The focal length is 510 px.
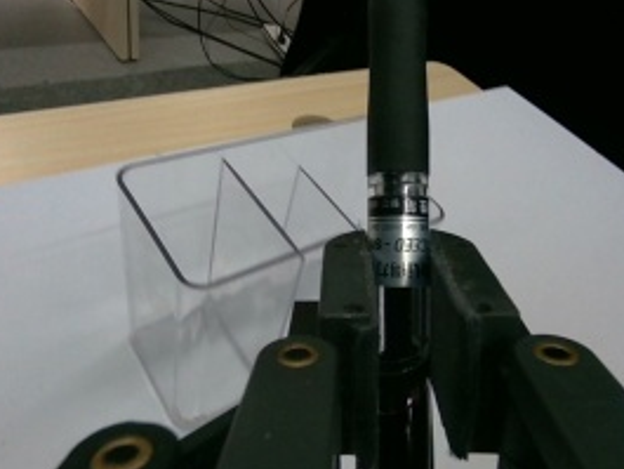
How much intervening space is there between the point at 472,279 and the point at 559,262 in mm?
317

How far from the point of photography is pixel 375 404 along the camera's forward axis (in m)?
0.075

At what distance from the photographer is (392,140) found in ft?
0.349

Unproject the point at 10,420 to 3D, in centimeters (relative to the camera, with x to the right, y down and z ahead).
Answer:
(-12.3, 7.6, 21.7)

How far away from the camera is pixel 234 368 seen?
0.210 meters

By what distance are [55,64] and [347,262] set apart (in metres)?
1.760

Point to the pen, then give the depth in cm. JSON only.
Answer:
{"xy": [396, 142], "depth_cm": 10.6}

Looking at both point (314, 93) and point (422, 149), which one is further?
point (314, 93)

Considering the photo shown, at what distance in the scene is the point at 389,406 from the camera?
0.293 feet

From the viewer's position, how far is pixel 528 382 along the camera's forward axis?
6.2 centimetres

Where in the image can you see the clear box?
(208,274)

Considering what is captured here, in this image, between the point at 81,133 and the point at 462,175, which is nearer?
the point at 81,133

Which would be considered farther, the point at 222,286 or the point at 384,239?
the point at 222,286

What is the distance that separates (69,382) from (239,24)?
2007 millimetres

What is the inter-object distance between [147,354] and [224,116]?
0.257 meters

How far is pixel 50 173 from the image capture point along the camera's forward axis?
13.84 inches

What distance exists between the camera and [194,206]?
21.4cm

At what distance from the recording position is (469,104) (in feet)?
1.664

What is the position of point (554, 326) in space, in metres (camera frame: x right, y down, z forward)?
(0.155, 0.059, 0.315)
